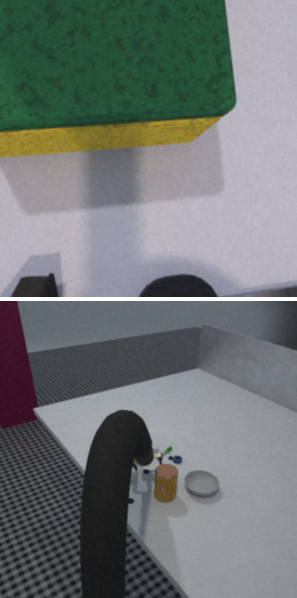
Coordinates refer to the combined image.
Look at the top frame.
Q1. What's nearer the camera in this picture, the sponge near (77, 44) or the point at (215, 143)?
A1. the sponge near (77, 44)

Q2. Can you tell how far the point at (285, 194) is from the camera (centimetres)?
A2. 12.4 centimetres

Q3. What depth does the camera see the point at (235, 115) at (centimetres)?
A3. 12.6 centimetres

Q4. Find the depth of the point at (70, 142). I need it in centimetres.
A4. 10.1 centimetres

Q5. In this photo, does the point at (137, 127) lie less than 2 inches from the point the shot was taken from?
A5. nope

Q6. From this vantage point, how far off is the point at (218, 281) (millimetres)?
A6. 118 millimetres

